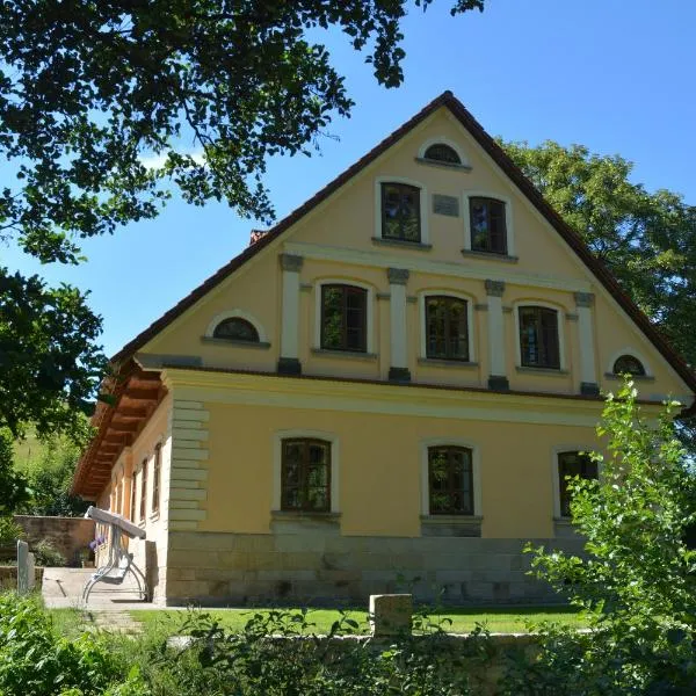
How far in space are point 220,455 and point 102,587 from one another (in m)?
6.16

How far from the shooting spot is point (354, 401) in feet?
58.5

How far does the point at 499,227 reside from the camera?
20375 mm

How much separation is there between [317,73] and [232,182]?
1679 mm

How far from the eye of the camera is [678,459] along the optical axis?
777 centimetres

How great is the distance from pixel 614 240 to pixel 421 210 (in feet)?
43.2

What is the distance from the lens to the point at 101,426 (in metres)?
22.5

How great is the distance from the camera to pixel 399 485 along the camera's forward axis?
58.6 feet

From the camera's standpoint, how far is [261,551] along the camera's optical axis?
16453 millimetres

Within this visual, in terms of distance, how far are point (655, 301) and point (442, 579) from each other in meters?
16.0

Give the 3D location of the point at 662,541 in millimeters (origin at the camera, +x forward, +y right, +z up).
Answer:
(7203, 2629, -1612)

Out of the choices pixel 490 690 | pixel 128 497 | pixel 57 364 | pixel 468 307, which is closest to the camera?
pixel 57 364

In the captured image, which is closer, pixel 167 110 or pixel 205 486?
pixel 167 110

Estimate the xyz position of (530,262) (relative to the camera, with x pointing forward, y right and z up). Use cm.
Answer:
(2027, 429, 200)

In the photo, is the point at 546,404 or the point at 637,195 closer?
the point at 546,404

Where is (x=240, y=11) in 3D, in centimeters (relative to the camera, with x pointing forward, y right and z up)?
(804, -100, 314)

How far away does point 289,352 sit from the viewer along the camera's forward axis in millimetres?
17516

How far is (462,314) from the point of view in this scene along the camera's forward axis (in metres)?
19.5

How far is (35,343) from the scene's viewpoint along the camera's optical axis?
5289 millimetres

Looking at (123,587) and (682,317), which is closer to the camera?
(123,587)

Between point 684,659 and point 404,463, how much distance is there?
42.8 feet

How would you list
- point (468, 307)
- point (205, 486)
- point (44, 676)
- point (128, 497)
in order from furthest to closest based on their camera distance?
point (128, 497), point (468, 307), point (205, 486), point (44, 676)

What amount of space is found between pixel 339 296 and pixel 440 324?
95.9 inches
